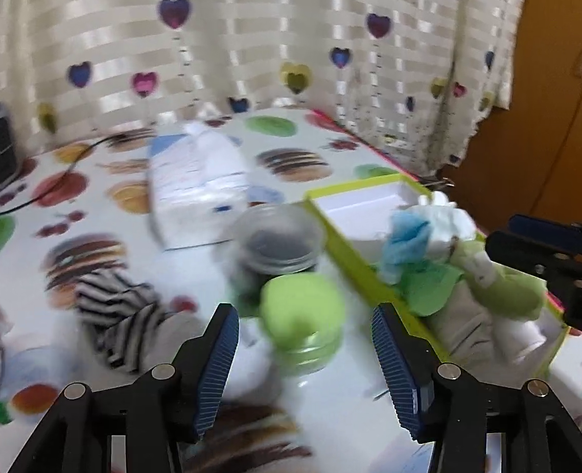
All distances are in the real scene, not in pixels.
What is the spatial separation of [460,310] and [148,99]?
56.6cm

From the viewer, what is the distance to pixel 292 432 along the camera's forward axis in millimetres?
176

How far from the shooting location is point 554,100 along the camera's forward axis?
24.22 inches

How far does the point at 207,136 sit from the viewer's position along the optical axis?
306 millimetres

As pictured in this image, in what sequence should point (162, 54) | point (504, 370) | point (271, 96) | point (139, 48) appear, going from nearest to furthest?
point (504, 370) → point (139, 48) → point (162, 54) → point (271, 96)

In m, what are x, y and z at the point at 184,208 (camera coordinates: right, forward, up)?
(-0.091, 0.259, 0.023)

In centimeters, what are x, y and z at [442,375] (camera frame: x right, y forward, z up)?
(4.0, 7.1, -3.7)

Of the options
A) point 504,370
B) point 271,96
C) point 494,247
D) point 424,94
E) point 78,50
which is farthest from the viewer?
point 424,94

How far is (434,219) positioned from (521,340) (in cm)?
15.1

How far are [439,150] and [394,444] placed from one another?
3.269ft

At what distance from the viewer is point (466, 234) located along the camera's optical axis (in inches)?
11.11

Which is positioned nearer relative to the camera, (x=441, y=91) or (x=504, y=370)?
(x=504, y=370)

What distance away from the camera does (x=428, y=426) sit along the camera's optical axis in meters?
0.061

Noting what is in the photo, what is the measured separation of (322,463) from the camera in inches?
6.33

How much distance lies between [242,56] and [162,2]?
0.192m

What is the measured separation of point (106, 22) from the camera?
1.182 ft

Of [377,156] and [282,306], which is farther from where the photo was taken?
[377,156]

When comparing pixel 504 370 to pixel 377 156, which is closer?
pixel 504 370

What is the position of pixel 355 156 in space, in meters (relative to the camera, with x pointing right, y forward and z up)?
(0.102, 0.481, 0.127)

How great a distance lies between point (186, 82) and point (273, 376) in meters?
0.554

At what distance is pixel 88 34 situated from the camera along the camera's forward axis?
352mm

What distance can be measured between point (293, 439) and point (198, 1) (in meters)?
0.625

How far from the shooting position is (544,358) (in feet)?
0.633
